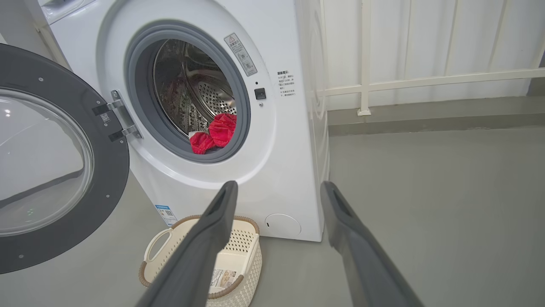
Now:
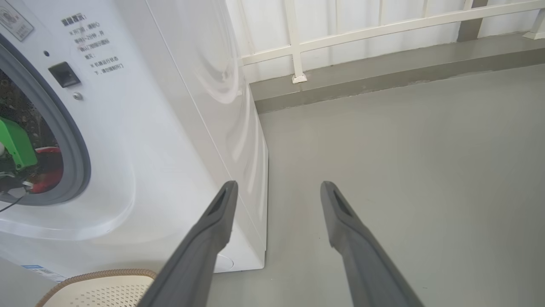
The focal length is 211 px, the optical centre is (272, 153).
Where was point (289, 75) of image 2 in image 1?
[355, 109]
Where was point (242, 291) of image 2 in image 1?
[303, 256]
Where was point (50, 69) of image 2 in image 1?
[254, 90]
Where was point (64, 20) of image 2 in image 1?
[278, 72]
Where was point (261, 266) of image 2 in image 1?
[319, 240]
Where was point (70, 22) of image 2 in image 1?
[281, 73]
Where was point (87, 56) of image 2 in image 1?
[280, 88]
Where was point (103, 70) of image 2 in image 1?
[285, 95]
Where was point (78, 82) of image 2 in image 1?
[265, 98]
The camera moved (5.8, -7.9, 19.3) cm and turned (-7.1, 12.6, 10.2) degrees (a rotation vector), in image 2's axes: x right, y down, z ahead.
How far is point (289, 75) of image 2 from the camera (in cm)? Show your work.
Match in image 1: (355, 109)
Lens distortion: small
Without the rotation = (355, 109) rotated by (7.1, -12.6, -10.2) degrees = (296, 74)
Shift in x = 296 − 289 = 7 px, too small to triangulate
Depth ≈ 103.5 cm
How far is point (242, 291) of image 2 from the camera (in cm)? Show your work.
Match in image 1: (303, 256)
Lens distortion: small
Without the rotation = (303, 256) rotated by (7.1, -12.6, -10.2) degrees = (271, 221)
Shift in y = 221 − 291 = -70 px
Pixels from centre = 221 − 153 = 68 px
Depth = (focal length × move down − pixels from centre × move ahead) ÷ shift = (211 × (-7.9) − 68 × 19.3) ÷ (-70) = (-1666.9 − 1312.4) ÷ (-70) = -2979.3 ÷ (-70) = 42.6 cm
